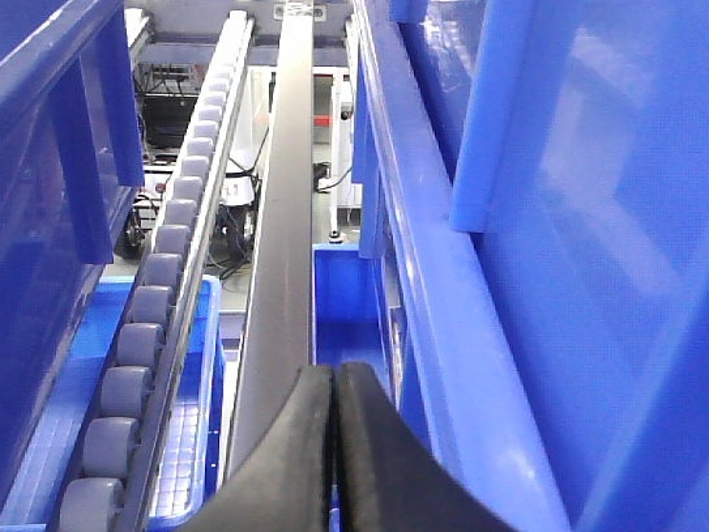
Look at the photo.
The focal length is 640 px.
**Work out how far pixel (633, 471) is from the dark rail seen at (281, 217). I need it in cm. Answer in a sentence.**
Measured in 3D, the distance from pixel (633, 471) to the dark rail seen at (281, 217) is 39.4 cm.

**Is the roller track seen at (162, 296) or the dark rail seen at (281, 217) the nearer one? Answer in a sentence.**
Of the roller track seen at (162, 296) and the dark rail seen at (281, 217), the one in front from the camera's view is the roller track.

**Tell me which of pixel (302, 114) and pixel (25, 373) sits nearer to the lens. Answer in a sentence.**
In the depth comparison of pixel (302, 114) and pixel (25, 373), the closer one is pixel (25, 373).

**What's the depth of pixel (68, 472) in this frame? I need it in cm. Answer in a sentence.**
The picture puts pixel (68, 472) at a depth of 32.2 cm.

